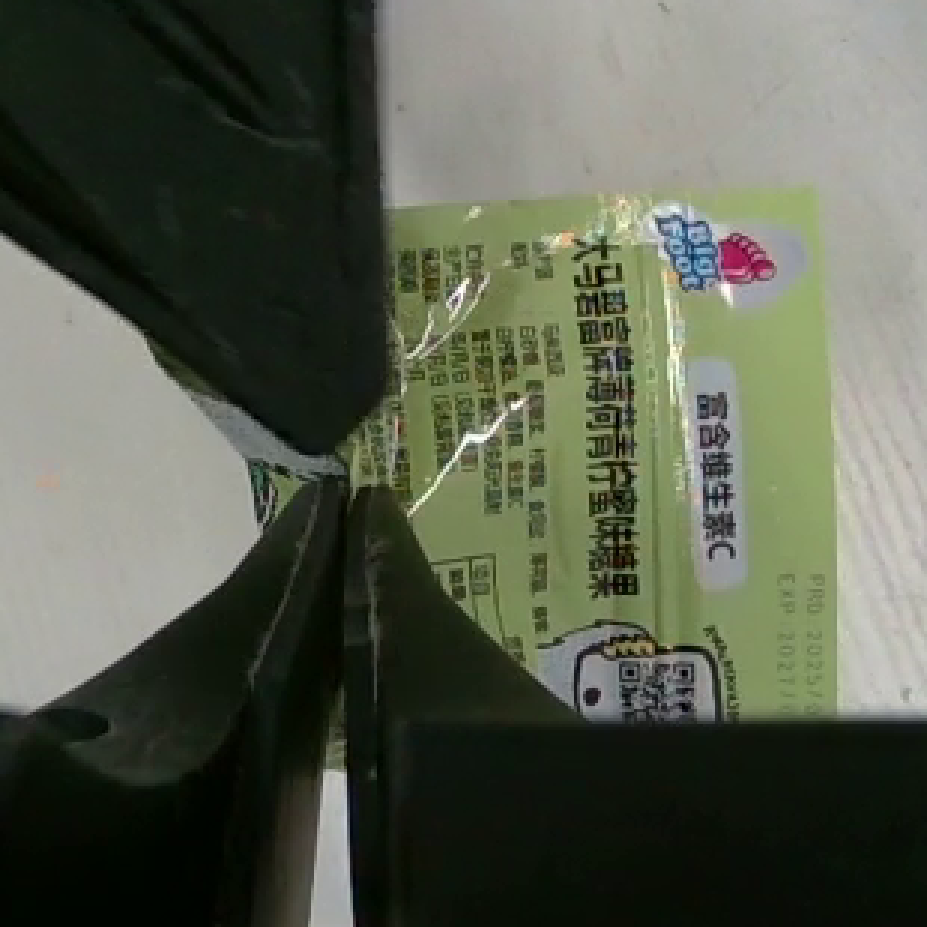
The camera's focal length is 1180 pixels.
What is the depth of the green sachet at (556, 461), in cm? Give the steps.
True span ≈ 6.6 cm
Edge pixels: (351, 470), (832, 449)
Span in pixels = √((832 - 351)² + (470 - 449)²) = 481 px
Depth = focal length · true span / span in pixels = 1180 · 6.6 / 481 = 16.2 cm
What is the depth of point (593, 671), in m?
0.153
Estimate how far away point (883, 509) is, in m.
0.229
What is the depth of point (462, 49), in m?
0.263
